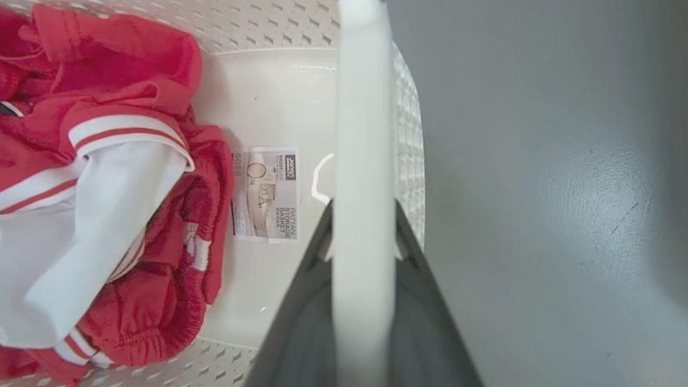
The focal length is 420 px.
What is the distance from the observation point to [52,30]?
0.178 metres

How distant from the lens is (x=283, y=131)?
9.14 inches

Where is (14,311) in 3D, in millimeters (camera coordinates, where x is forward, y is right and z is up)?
(159, -127, -46)

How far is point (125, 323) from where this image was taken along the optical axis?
7.76 inches

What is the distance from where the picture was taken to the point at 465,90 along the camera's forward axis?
0.285 metres

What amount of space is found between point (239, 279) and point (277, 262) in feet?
0.085

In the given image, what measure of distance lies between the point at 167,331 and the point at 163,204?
6.8cm

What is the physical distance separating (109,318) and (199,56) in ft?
0.438

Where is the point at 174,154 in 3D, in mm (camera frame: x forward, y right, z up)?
(199, -81, 19)

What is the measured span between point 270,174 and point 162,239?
0.066m

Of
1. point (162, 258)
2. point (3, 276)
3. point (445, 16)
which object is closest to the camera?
point (3, 276)

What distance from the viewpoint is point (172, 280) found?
0.722ft

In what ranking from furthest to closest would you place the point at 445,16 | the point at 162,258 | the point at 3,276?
the point at 445,16 > the point at 162,258 > the point at 3,276

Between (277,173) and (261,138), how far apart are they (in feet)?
0.072

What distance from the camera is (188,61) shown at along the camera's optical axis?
20.7 centimetres

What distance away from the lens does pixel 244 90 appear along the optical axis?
23.0 cm

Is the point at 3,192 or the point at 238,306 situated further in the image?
the point at 238,306

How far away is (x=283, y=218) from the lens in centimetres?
24.0

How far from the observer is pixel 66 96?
0.190 metres

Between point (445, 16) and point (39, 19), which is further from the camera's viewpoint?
point (445, 16)

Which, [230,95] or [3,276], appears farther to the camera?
[230,95]

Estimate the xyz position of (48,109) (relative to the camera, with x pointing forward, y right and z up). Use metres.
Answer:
(0.187, -0.136, 0.039)

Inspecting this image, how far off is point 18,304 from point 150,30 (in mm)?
131
